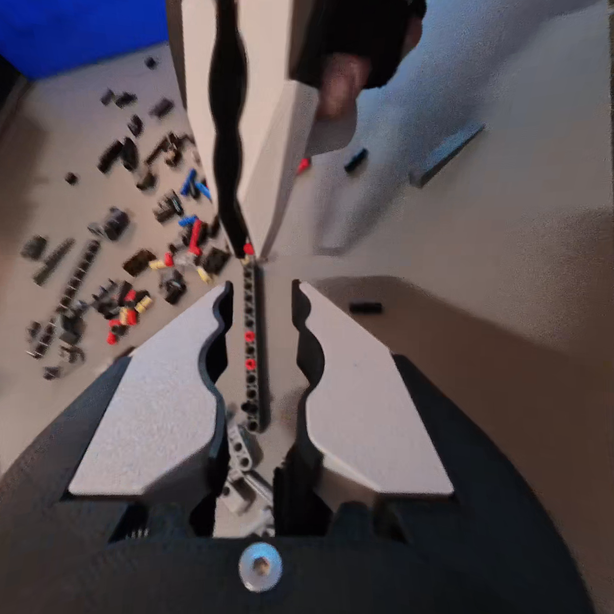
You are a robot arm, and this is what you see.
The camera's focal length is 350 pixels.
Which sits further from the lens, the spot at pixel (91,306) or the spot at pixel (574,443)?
The spot at pixel (91,306) sits farther back.

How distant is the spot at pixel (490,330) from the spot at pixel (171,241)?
roughly 20.8 centimetres

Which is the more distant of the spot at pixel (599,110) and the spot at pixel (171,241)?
The spot at pixel (171,241) is deeper.

